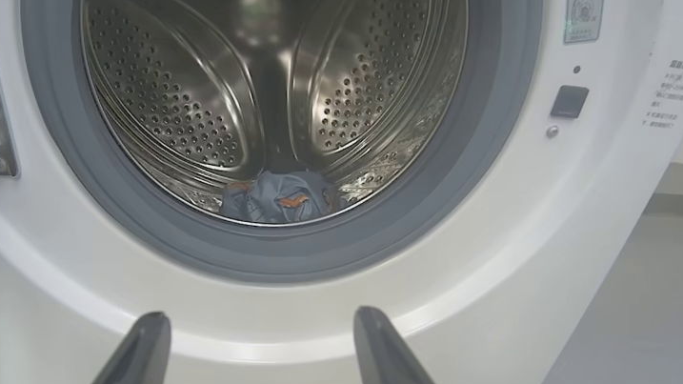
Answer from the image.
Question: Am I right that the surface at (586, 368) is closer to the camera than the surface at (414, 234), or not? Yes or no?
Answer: no

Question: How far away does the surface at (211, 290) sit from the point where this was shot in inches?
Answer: I'd estimate 14.2 inches.

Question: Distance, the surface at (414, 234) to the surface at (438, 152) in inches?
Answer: They're about 2.6 inches apart.

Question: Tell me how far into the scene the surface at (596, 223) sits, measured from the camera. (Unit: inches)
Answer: Looks like 15.2 inches.

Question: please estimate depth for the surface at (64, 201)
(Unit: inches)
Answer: Approximately 11.7 inches.

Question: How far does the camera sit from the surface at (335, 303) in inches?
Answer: Roughly 15.5 inches from the viewpoint.

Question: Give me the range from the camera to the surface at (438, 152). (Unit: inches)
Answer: It's 14.8 inches away.

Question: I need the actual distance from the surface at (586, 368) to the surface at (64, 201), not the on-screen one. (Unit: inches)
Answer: I'd say 30.7 inches.

